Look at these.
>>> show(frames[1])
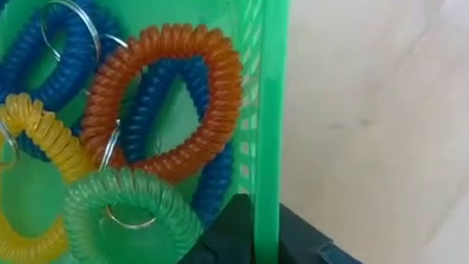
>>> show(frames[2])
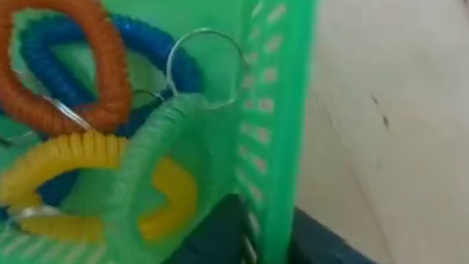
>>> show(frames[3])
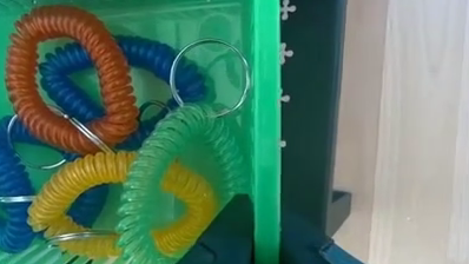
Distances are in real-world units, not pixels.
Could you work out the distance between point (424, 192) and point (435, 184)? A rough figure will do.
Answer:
8 mm
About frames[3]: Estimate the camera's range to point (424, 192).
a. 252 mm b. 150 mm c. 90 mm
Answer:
a
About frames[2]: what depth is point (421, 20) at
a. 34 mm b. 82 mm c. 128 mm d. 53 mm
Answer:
c
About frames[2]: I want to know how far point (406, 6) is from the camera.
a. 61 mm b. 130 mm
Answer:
b
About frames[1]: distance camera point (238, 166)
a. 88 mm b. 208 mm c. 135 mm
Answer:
c
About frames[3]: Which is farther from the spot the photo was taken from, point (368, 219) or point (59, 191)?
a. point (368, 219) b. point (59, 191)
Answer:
a
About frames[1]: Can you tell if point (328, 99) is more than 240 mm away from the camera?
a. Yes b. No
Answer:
b
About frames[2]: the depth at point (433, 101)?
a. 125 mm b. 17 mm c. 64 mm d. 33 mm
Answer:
a
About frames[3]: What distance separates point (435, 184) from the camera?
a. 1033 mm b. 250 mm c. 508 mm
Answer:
b
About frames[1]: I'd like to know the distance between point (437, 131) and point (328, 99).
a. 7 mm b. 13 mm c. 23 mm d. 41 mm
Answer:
d
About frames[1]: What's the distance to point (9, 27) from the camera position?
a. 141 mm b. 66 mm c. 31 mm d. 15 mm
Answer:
a
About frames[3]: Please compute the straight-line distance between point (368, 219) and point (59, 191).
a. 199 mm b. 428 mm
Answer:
a
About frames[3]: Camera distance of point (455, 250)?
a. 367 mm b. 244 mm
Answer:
b
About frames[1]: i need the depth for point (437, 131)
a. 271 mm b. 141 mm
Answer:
b
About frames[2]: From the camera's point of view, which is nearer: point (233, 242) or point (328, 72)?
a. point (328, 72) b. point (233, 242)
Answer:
b
